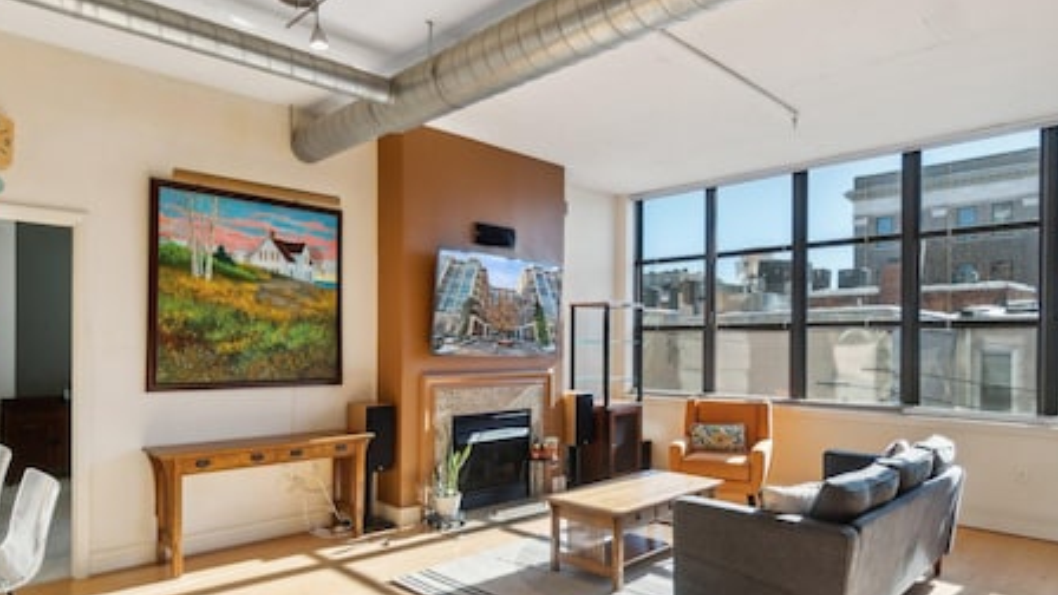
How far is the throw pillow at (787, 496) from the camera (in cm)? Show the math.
Endpoints: (760, 497), (817, 497)
True size ≈ 26.0 cm
Size in the image = 817 - 760 = 57 px
Focal length ≈ 690 px
Depth = focal length * true size / size in the image = 690 * 26.0 / 57 = 314.7 cm
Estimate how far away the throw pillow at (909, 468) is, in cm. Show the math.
Endpoints: (878, 459), (932, 474)
True size ≈ 28.7 cm
Size in the image = sqrt((932 - 878)^2 + (474 - 459)^2) = 56 px
Depth = focal length * true size / size in the image = 690 * 28.7 / 56 = 353.6 cm
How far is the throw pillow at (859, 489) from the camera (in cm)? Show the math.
Endpoints: (811, 509), (899, 482)
True size ≈ 40.2 cm
Size in the image = sqrt((899 - 811)^2 + (509 - 482)^2) = 92 px
Depth = focal length * true size / size in the image = 690 * 40.2 / 92 = 301.5 cm
